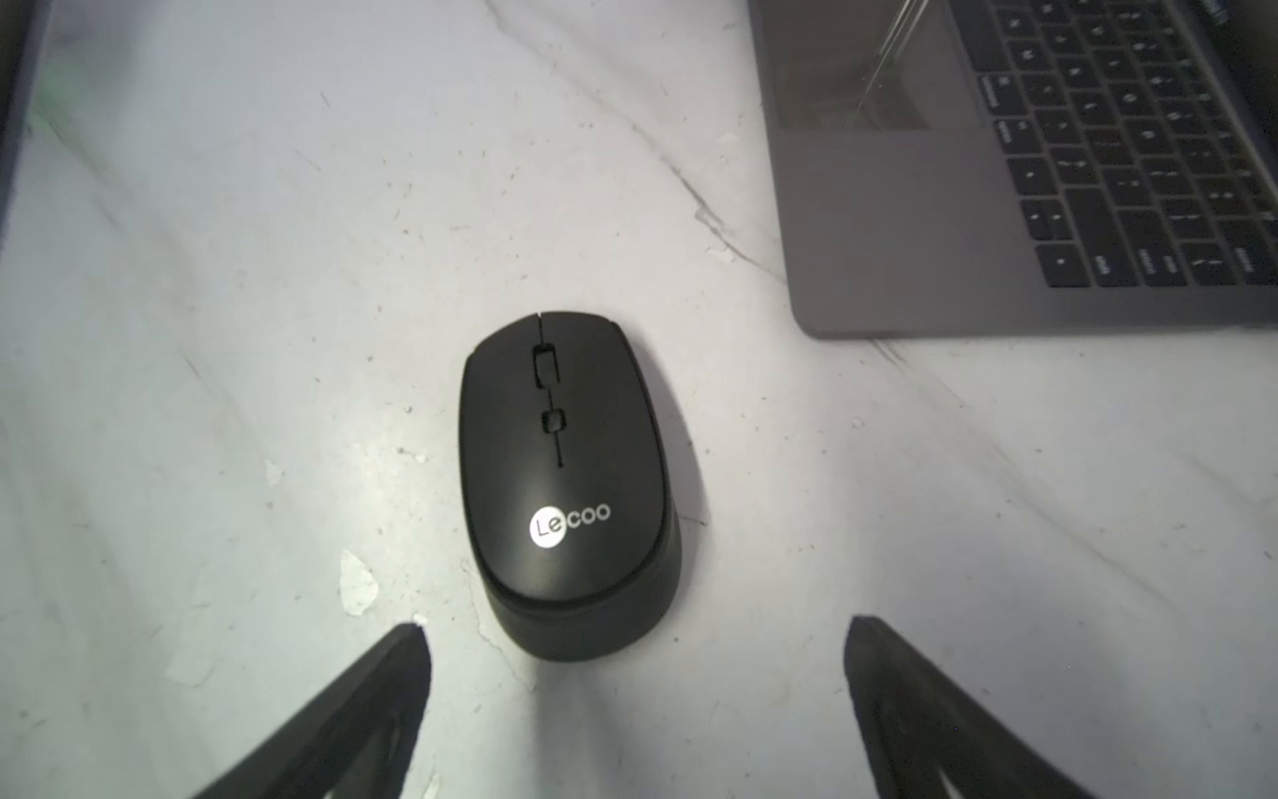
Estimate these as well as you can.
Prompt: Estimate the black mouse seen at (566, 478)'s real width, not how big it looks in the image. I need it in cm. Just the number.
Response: 5.5

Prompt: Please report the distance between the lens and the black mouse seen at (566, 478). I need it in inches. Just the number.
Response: 4.7

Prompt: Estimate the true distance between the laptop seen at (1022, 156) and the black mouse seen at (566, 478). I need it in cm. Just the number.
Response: 21.8

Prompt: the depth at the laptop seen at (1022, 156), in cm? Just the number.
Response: 18.2

